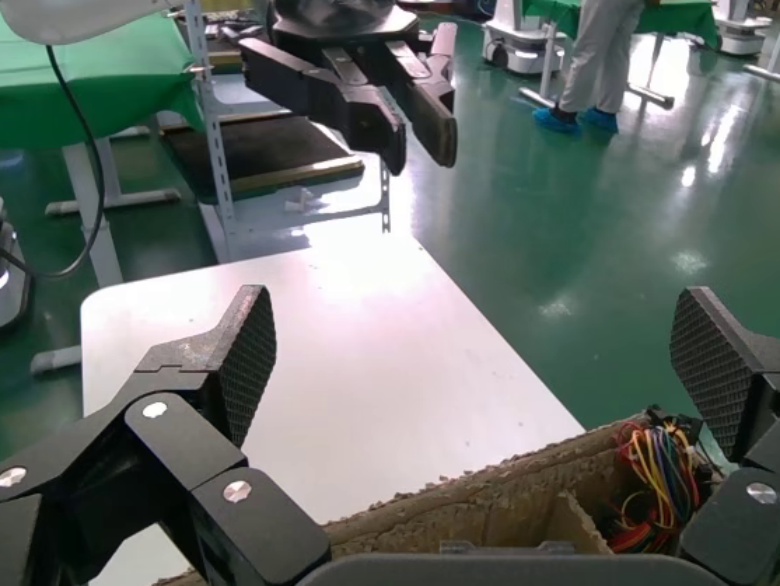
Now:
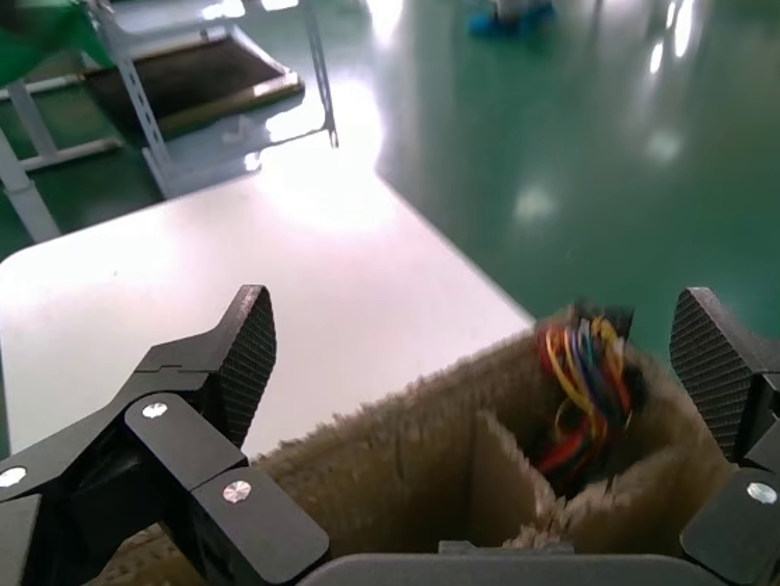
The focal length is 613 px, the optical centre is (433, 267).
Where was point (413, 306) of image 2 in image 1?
[466, 388]
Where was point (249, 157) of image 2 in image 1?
[308, 227]
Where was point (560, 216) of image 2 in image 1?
[589, 318]
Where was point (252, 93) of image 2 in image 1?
[316, 167]
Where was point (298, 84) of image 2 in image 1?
[359, 164]
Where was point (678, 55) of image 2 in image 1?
[710, 177]
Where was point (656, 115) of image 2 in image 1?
[685, 231]
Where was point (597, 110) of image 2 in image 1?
[631, 219]
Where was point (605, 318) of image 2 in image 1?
[679, 428]
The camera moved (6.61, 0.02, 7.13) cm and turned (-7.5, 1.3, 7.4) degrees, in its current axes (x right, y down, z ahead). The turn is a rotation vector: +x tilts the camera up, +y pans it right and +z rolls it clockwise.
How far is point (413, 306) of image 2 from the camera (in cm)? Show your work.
Same point in image 1: (466, 388)
Lens distortion: small
With the camera's turn undone = (466, 388) rotated by (7.5, -1.3, -7.4) degrees = (462, 302)
Parallax in x = 462 - 413 = 49 px
Pixels from centre = 462 - 433 = 29 px
Depth = (focal length * move right - pixels from centre * move ahead) / parallax = (613 * 6.61 - 29 * 7.13) / 49 = (4051.93 - 206.77) / 49 = 3845.16 / 49 = 78.5 cm
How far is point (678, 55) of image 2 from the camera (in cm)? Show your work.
Same point in image 1: (710, 177)
Lens distortion: small
With the camera's turn undone = (710, 177) rotated by (7.5, -1.3, -7.4) degrees = (683, 59)
Parallax in x = 683 - 678 = 5 px, too small to triangulate
Depth ~ 297.4 cm
